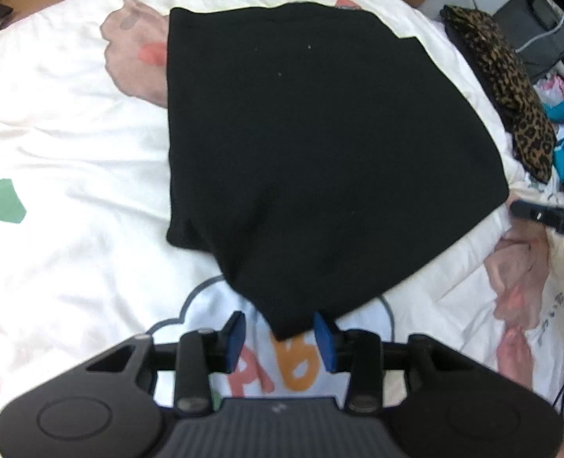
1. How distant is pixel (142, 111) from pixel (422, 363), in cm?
22.1 cm
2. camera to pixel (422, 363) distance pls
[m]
0.072 m
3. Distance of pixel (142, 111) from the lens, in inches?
7.3 in
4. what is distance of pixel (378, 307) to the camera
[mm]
184 mm
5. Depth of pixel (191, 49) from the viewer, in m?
0.184 m
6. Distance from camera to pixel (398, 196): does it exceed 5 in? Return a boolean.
True
